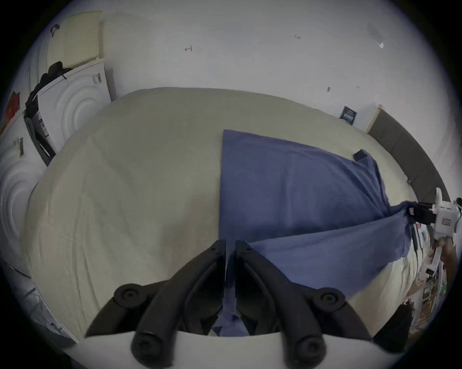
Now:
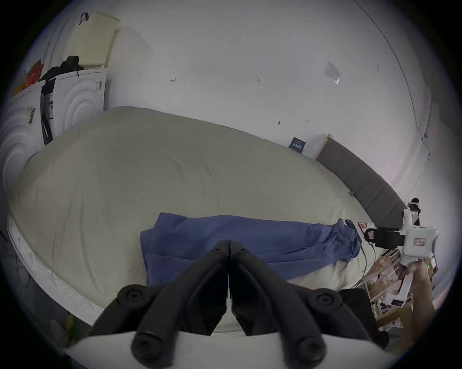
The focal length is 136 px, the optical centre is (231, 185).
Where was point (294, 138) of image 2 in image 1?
[345, 108]
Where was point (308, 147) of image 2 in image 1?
[359, 118]
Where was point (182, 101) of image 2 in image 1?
[206, 71]
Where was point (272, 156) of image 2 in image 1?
[334, 133]
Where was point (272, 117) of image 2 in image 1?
[319, 82]
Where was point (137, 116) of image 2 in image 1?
[151, 99]
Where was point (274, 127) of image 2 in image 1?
[322, 94]
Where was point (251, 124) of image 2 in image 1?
[296, 90]
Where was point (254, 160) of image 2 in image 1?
[322, 143]
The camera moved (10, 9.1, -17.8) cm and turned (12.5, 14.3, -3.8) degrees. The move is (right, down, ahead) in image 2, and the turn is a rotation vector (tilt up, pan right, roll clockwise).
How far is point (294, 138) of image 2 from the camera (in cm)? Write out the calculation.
In image 1: (345, 108)
Lens distortion: too large to triangulate
Depth ~ 123.4 cm
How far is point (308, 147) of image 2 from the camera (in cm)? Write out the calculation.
In image 1: (359, 118)
Lens distortion: too large to triangulate
Depth ~ 130.9 cm
